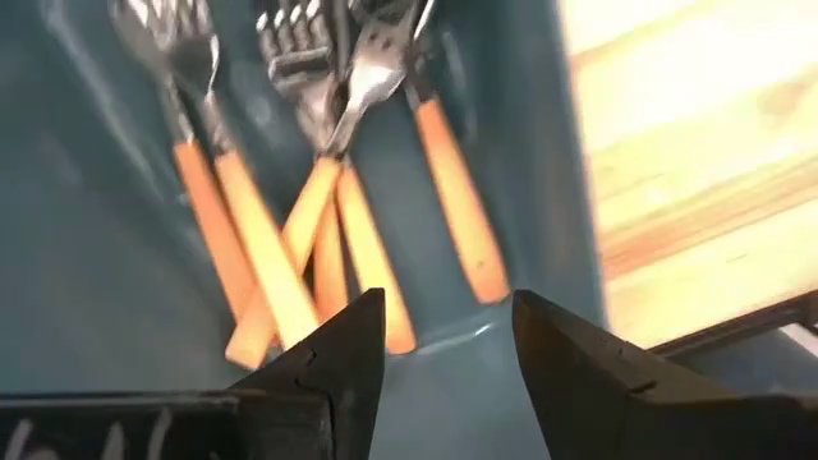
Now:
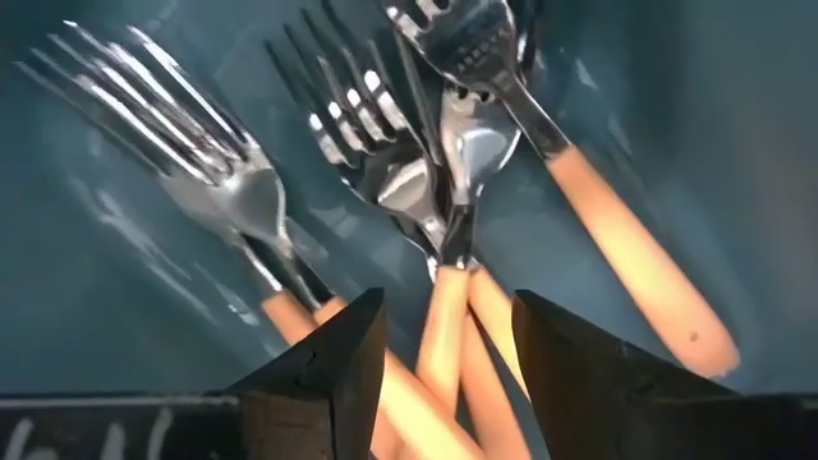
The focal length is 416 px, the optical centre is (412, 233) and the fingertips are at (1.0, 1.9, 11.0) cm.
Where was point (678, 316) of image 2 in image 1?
[475, 245]
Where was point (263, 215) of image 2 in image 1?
[197, 75]
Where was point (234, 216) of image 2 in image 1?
[173, 70]
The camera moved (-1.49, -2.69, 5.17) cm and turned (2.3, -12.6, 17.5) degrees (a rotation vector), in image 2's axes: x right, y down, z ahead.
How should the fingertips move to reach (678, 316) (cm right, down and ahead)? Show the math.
Same point in image 1: (475, 245)
Lens distortion: small
With the camera's turn undone = (475, 245) rotated by (-2.3, 12.6, -17.5) degrees = (575, 228)
Parallax in x = 575 - 678 = -103 px
Pixels from centre = 575 - 412 = 163 px
Depth = (focal length * move right - pixels from centre * move ahead) / parallax = (416 * (-1.49) - 163 * 5.17) / (-103) = (-619.84 - 842.71) / (-103) = -1462.55 / (-103) = 14.2 cm
Right of the camera = (x - centre x) * depth / focal length = (678 - 412) * 14.2 / 416 = 9.1 cm
Down from the camera = (y - centre y) * depth / focal length = (316 - 233) * 14.2 / 416 = 2.8 cm
Offset = (right, down, depth) - fingertips = (9.1, 2.8, 14.2) - (1.0, 1.9, 11.0) = (8.1, 0.9, 3.2) cm
If I closed now, would that point be between the fingertips? no
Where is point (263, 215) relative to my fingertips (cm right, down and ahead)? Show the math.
Same point in image 1: (197, 75)
Lens distortion: small
With the camera's turn undone = (197, 75) rotated by (-2.3, 12.6, -17.5) degrees = (273, 158)
Parallax in y = 158 - 215 = -57 px
Pixels from centre = 158 - 233 = -75 px
Depth = (focal length * move down - pixels from centre * move ahead) / parallax = (416 * (-2.69) - (-75) * 5.17) / (-57) = (-1119.04 - (-387.75)) / (-57) = -731.29 / (-57) = 12.8 cm
Right of the camera = (x - centre x) * depth / focal length = (263 - 412) * 12.8 / 416 = -4.6 cm
Down from the camera = (y - centre y) * depth / focal length = (215 - 233) * 12.8 / 416 = -0.6 cm
Offset = (right, down, depth) - fingertips = (-4.6, -0.6, 12.8) - (1.0, 1.9, 11.0) = (-5.6, -2.5, 1.8) cm
If I closed now, would that point be between the fingertips? no
